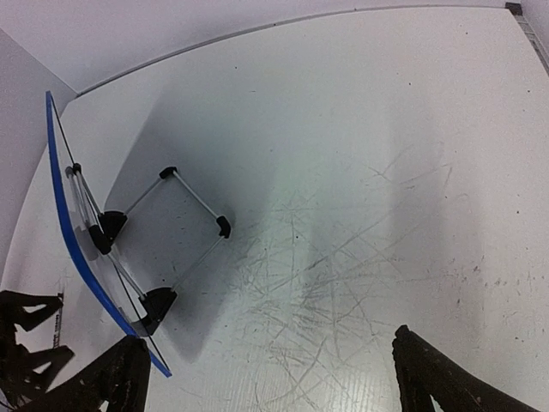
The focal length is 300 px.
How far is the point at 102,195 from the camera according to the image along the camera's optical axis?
1.479 feet

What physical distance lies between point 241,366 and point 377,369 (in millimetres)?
131

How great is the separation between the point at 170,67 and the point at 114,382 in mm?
583

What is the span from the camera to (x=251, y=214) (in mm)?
323

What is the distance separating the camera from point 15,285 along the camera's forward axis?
50.0 cm

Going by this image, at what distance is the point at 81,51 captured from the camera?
0.59 m

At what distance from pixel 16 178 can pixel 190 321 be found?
71.4 centimetres

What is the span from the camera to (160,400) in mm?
278

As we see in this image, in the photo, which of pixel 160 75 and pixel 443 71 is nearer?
pixel 443 71

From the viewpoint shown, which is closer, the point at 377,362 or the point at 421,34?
the point at 377,362

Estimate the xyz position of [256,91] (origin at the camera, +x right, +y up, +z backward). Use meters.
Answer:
(-0.016, 0.163, -0.396)

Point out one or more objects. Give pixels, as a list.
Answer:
- whiteboard [60, 184]
- wire stand [196, 199]

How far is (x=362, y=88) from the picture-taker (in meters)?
0.33

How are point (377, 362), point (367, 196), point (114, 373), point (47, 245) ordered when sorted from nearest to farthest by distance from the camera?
1. point (114, 373)
2. point (377, 362)
3. point (367, 196)
4. point (47, 245)

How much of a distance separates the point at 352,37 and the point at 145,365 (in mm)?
448

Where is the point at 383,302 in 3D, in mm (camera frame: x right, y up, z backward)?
(102, -85, -238)

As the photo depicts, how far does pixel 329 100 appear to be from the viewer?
343 millimetres

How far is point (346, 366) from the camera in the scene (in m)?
0.23
